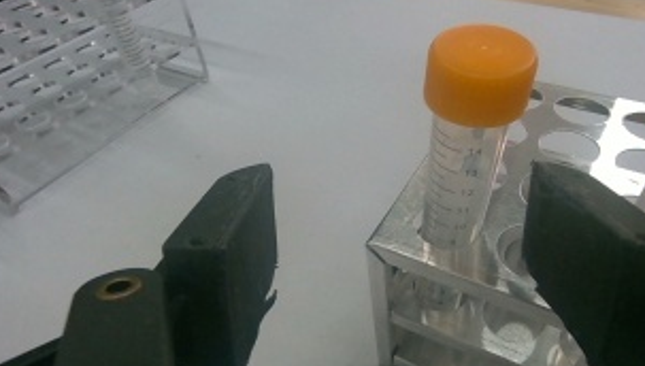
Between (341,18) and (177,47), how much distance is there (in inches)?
5.94

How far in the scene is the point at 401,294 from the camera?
138mm

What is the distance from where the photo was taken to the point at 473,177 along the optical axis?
99 millimetres

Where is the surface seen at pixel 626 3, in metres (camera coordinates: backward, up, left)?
(-0.421, 0.173, -0.291)

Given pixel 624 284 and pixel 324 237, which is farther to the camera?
pixel 324 237

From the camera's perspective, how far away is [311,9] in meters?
0.430

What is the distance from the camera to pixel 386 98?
1.014ft

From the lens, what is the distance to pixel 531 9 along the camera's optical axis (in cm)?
38.4

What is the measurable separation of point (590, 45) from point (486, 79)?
317 mm

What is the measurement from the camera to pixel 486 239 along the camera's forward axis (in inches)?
4.68

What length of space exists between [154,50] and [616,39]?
0.334 m

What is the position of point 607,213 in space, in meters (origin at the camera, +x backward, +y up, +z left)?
(-0.074, -0.005, -0.049)

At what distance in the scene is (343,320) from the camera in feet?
0.625

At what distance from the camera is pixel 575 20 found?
36.2 centimetres

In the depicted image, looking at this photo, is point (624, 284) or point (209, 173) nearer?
point (624, 284)

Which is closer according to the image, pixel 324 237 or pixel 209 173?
pixel 324 237

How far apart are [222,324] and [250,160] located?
0.676 ft
